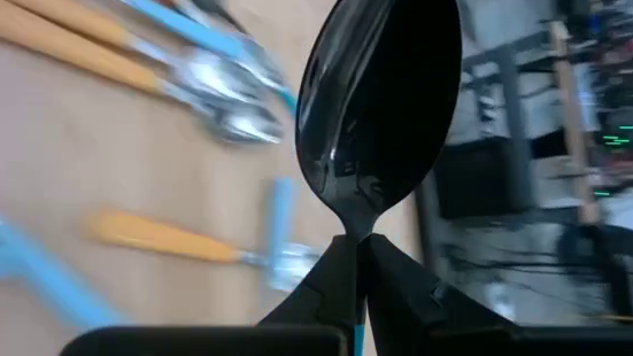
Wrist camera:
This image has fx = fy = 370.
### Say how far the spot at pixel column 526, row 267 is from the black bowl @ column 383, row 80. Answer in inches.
134.1

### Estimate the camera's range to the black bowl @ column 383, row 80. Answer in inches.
4.2

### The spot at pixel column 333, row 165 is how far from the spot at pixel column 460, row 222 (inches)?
101.7

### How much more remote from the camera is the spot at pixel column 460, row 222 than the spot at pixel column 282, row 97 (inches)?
84.6

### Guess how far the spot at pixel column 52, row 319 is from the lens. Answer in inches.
7.3

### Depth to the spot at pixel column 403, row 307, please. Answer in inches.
2.6

